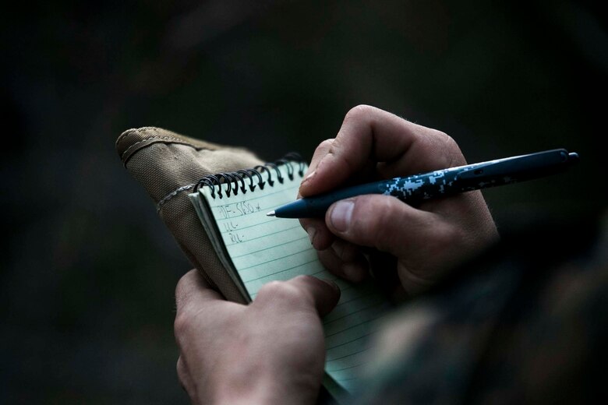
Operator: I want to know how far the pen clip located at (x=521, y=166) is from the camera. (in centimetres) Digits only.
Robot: 36.9
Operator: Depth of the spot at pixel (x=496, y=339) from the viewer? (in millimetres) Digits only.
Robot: 265
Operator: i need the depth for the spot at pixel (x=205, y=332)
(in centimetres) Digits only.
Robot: 35.8
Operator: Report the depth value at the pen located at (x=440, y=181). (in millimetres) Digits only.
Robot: 376
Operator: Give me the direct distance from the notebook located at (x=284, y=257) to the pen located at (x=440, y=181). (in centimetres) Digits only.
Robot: 8.0
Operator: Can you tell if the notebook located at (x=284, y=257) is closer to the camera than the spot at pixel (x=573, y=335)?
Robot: Nope.
